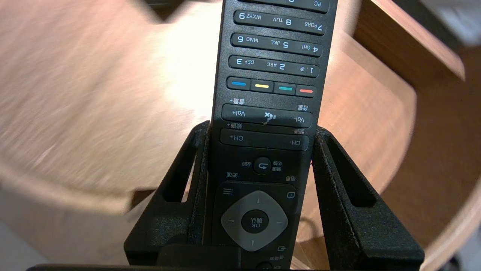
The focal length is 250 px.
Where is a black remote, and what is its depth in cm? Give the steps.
Pixel: (276, 31)
Edges: (212, 126), (314, 136)
Apparent size = sqrt((314 - 212)^2 + (136 - 126)^2) = 102 px
Actual size: about 4.2 cm
Depth = focal length * actual size / apparent size = 250 * 4.2 / 102 = 10.3 cm
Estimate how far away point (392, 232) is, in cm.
6.3
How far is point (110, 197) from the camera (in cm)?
20.5
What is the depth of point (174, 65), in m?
0.211
